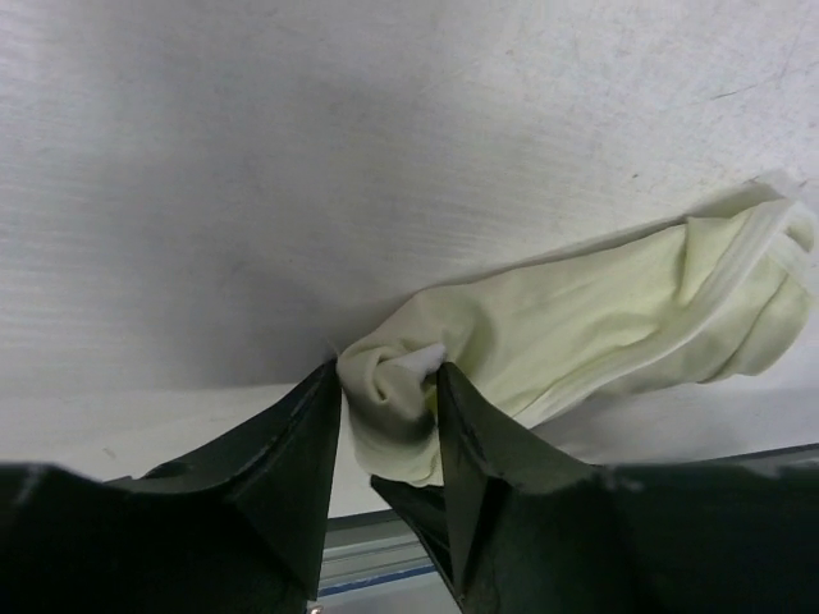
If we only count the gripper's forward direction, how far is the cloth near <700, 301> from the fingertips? 1.0 inches
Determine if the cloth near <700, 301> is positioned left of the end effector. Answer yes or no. no
